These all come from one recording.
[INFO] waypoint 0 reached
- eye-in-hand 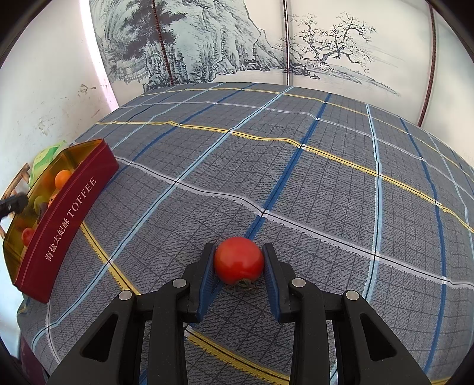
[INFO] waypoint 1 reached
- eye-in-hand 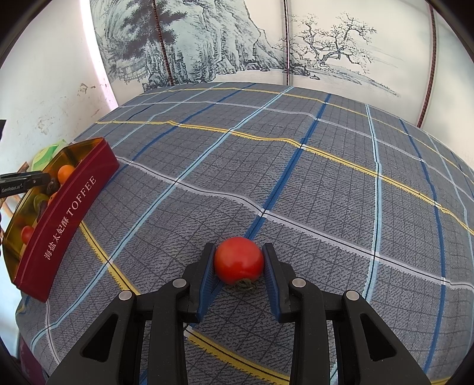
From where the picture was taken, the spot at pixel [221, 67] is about 544 millimetres away.
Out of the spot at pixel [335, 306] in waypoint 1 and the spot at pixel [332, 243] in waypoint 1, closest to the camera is the spot at pixel [335, 306] in waypoint 1.
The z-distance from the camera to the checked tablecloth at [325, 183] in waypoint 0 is 167 millimetres.
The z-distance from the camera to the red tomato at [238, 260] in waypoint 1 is 100 millimetres.
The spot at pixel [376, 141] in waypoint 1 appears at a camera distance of 221 millimetres.
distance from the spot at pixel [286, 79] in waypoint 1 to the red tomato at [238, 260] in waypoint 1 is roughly 627 millimetres
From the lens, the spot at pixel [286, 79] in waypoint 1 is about 507 millimetres away.
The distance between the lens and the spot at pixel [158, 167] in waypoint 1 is 210 millimetres.
